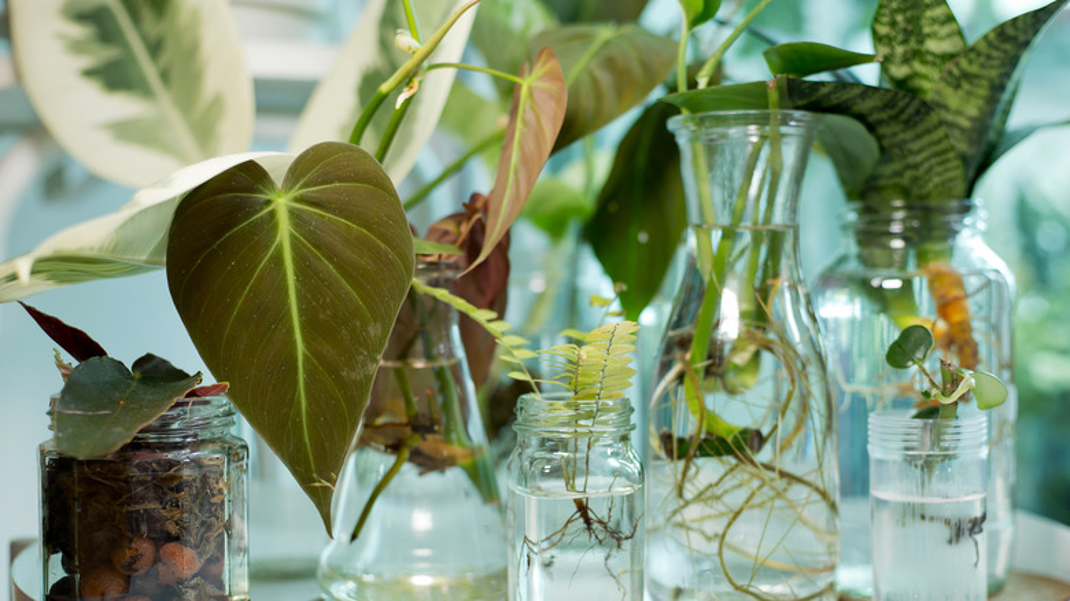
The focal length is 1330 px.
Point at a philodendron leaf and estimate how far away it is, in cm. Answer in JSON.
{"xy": [294, 297], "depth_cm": 42.8}
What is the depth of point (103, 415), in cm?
40.9
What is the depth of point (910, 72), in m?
0.533
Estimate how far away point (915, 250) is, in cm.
53.9
